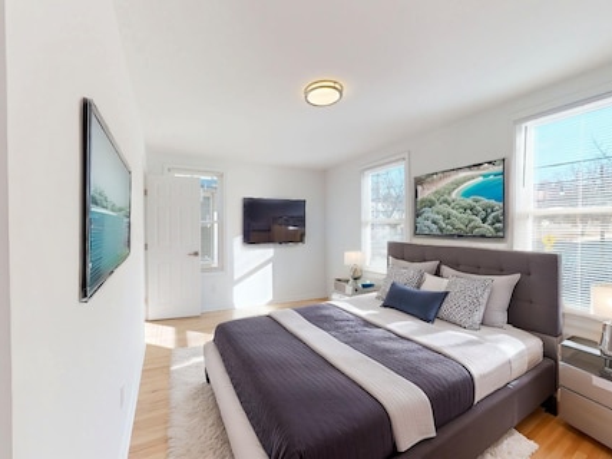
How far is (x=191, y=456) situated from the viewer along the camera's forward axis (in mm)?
1630

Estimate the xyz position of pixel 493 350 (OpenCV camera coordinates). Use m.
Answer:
(1.16, 0.76, 2.02)

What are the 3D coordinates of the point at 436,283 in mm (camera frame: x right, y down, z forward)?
(1147, 486, 2843)

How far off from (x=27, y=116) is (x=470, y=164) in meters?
3.37

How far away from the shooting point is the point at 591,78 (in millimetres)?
2357

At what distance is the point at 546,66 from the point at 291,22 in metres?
1.84

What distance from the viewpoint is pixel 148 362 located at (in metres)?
2.75

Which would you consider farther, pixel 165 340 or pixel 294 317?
pixel 165 340

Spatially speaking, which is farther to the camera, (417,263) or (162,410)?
(417,263)

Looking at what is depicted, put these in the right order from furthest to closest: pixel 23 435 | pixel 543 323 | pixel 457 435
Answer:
pixel 543 323, pixel 457 435, pixel 23 435

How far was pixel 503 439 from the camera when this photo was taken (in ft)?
6.37

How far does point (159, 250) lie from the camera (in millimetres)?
3930

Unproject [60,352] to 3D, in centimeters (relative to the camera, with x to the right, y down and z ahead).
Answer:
(-66, 33, 74)

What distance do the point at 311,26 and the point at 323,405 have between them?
1928 millimetres

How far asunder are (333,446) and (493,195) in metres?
2.61

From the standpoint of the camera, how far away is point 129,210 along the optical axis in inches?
78.4

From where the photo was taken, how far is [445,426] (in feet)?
5.18

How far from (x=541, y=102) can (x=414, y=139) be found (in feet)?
4.12

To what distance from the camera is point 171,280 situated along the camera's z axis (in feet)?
13.1

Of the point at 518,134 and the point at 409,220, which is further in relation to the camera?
the point at 409,220

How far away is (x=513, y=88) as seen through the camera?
2.56m

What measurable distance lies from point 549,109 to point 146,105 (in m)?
3.32

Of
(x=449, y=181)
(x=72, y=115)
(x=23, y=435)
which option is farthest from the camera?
(x=449, y=181)
